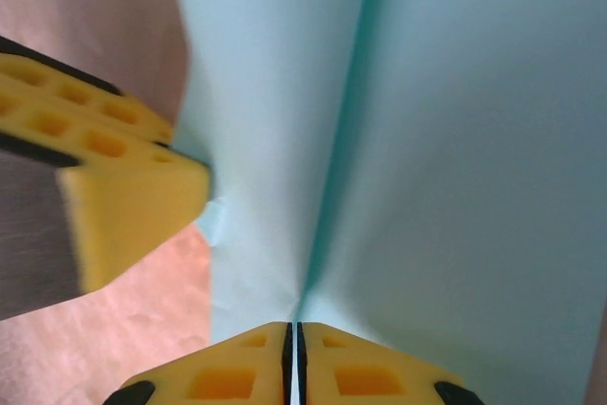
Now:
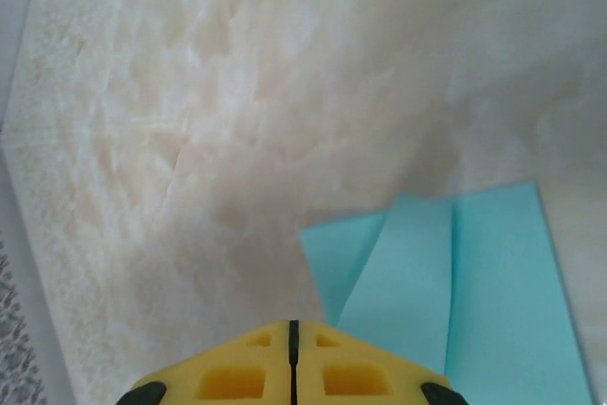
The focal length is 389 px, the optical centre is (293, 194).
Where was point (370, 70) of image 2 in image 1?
out of view
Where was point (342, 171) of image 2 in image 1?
out of view
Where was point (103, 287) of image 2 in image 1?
out of view
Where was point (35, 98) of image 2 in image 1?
out of view
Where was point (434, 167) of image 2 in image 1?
out of view
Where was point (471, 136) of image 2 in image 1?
out of view
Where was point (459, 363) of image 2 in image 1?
[451, 170]
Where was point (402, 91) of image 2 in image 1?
out of view
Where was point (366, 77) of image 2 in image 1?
out of view
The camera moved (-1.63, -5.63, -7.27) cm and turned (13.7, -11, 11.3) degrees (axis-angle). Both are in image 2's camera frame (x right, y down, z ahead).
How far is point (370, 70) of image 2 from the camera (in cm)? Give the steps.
In image 1: out of view, so can't triangulate
Depth by eye ≈ 14.5 cm
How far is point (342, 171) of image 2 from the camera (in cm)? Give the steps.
In image 1: out of view, so can't triangulate
Depth by eye ≈ 16.4 cm
